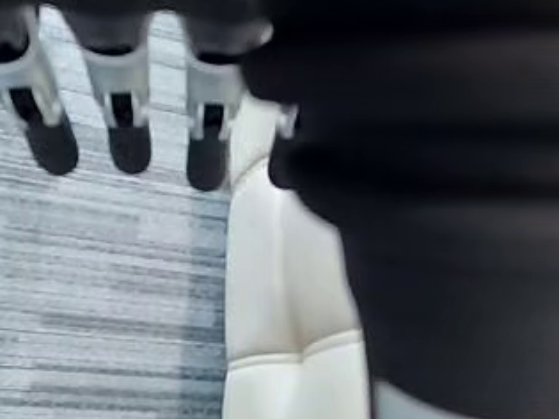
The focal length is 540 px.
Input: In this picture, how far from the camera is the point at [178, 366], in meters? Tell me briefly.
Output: In camera coordinates, the point at [178, 366] has a depth of 0.564 meters.
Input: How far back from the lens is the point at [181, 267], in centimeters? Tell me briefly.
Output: In this image, the depth of the point at [181, 267] is roughly 60.7 centimeters.
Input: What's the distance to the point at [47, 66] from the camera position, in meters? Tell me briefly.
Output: The distance between the lens and the point at [47, 66] is 0.130 meters.
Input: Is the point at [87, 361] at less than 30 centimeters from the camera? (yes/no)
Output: No.
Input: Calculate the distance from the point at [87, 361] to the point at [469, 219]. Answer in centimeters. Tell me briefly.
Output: As the crow flies, the point at [87, 361] to the point at [469, 219] is 53.5 centimeters.
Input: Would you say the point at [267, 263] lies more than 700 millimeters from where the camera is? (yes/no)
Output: No.
